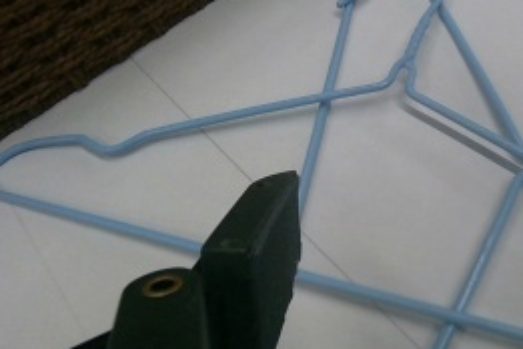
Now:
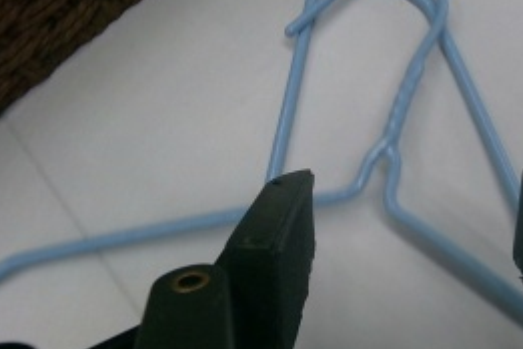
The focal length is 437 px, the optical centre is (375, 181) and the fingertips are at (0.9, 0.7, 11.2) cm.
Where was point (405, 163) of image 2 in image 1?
[419, 74]
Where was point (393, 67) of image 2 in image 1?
[409, 25]
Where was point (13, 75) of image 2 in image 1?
[145, 26]
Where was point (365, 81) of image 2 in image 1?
[390, 32]
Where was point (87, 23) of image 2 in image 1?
out of view
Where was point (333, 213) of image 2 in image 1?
[368, 104]
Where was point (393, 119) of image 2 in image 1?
[411, 46]
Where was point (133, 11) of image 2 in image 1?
out of view
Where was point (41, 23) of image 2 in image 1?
out of view
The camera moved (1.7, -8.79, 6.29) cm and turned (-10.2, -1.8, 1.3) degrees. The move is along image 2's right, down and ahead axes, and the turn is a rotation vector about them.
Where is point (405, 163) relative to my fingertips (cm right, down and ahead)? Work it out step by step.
In image 1: (419, 74)
Lens distortion: small
Corrected for the turn = (419, 74) rotated by (10.2, 1.8, -1.3) degrees = (433, -15)
Disparity in y = -15 - 163 = -178 px
Pixels from centre = -15 - 181 = -196 px
Depth = (focal length * move down - pixels from centre * move ahead) / disparity = (437 * (-8.79) - (-196) * 6.29) / (-178) = (-3841.23 - (-1232.84)) / (-178) = -2608.39 / (-178) = 14.7 cm
Right of the camera = (x - centre x) * depth / focal length = (405 - 375) * 14.7 / 437 = 1.0 cm
Down from the camera = (y - centre y) * depth / focal length = (163 - 181) * 14.7 / 437 = -0.6 cm
From the fingertips = (right, down, depth) - fingertips = (1.0, -0.6, 14.7) - (0.9, 0.7, 11.2) = (0.1, -1.3, 3.5) cm
Between the fingers? no
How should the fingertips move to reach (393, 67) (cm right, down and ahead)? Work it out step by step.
In image 1: (409, 25)
Lens distortion: small
Corrected for the turn = (409, 25) rotated by (10.2, 1.8, -1.3) degrees = (422, -71)
Disparity in y = -71 - 67 = -138 px
Pixels from centre = -71 - 181 = -252 px
Depth = (focal length * move down - pixels from centre * move ahead) / disparity = (437 * (-8.79) - (-252) * 6.29) / (-138) = (-3841.23 - (-1585.08)) / (-138) = -2256.15 / (-138) = 16.3 cm
Right of the camera = (x - centre x) * depth / focal length = (393 - 375) * 16.3 / 437 = 0.7 cm
Down from the camera = (y - centre y) * depth / focal length = (67 - 181) * 16.3 / 437 = -4.3 cm
From the fingertips = (right, down, depth) - fingertips = (0.7, -4.3, 16.3) - (0.9, 0.7, 11.2) = (-0.2, -5.0, 5.1) cm
Between the fingers? no
